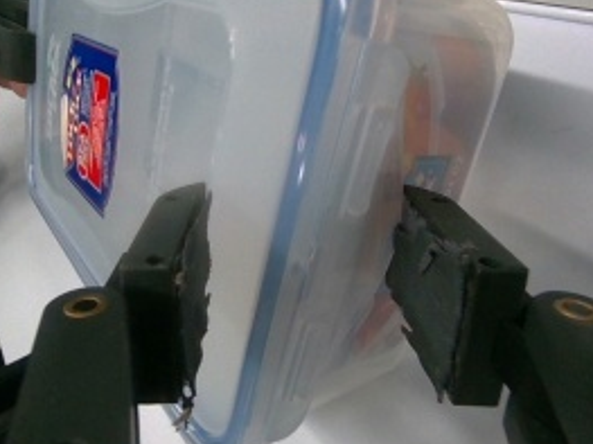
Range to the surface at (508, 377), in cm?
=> About 7.6 cm
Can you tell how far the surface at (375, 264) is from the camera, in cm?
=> About 11.0 cm
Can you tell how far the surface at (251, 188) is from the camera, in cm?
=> About 9.4 cm
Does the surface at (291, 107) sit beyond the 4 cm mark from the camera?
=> Yes
